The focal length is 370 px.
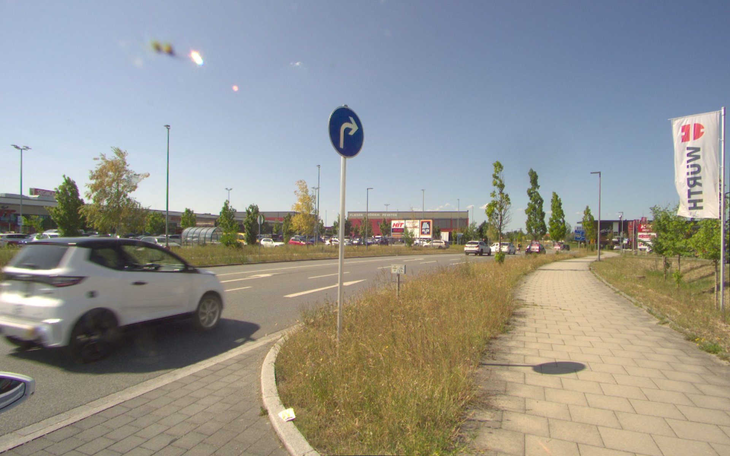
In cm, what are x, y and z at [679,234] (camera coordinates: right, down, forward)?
(1981, -5, 2358)

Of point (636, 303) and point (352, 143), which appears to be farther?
point (636, 303)

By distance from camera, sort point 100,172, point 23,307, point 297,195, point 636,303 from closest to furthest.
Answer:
point 23,307 < point 636,303 < point 100,172 < point 297,195

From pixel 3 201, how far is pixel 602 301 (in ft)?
246

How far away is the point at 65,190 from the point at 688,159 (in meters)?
34.1

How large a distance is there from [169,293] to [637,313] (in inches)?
339

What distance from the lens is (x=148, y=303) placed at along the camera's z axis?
5.21 m

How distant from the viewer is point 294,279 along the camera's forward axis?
43.6 feet

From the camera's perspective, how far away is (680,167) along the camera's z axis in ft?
49.7

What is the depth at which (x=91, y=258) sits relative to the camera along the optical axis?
5768 millimetres

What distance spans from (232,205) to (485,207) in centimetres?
4308

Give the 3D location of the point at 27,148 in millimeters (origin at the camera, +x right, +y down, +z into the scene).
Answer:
(-36803, -9067, 40691)

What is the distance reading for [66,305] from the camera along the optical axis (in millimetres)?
4256

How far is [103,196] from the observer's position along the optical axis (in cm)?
2149

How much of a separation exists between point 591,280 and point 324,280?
10.2 meters

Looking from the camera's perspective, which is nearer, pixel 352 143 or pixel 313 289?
pixel 352 143

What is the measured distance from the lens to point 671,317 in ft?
23.5

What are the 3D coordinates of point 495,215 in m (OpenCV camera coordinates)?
(7.14, -1.04, 20.41)

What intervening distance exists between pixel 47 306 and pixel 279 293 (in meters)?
6.20

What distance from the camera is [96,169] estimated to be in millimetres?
21183

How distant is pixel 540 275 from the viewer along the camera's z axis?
1660cm

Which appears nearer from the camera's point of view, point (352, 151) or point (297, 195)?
point (352, 151)

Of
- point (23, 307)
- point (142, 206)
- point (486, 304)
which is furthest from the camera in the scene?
point (142, 206)
